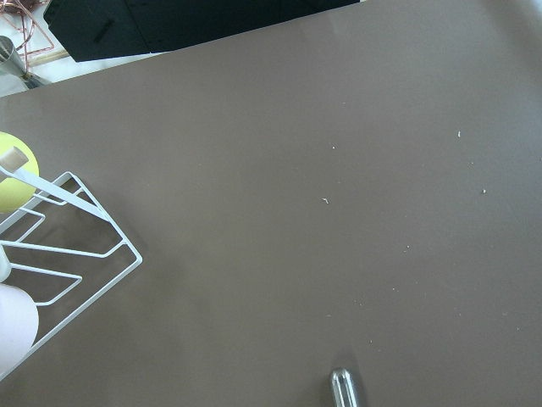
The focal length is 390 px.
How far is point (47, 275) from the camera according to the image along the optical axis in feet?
1.38

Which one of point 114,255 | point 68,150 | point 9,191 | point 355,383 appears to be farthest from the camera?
point 68,150

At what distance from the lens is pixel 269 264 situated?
0.42 meters

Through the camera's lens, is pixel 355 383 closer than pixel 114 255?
Yes

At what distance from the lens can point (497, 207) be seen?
437 mm

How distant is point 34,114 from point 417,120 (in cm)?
45.4

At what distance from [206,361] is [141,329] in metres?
0.07

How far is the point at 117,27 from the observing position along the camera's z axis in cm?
50.1

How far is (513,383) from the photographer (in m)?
0.39

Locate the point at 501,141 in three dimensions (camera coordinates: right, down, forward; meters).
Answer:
(0.267, -0.075, 0.456)

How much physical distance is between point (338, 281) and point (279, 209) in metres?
0.10

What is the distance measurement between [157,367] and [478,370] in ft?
1.07

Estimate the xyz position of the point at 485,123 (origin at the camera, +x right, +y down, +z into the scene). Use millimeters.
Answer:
(251, -97, 461)

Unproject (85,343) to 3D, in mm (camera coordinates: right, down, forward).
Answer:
(-192, 142, 406)

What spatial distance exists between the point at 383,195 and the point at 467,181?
0.10m

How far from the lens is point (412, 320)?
0.41m

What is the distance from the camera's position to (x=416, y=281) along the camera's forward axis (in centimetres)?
41.9

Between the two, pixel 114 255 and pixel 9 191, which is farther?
pixel 114 255

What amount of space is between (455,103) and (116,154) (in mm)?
402

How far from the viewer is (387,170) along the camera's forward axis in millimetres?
449

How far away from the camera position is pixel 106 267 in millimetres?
424

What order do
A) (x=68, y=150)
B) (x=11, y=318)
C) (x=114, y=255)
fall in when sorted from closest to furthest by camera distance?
(x=11, y=318), (x=114, y=255), (x=68, y=150)

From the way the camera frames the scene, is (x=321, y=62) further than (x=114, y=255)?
Yes
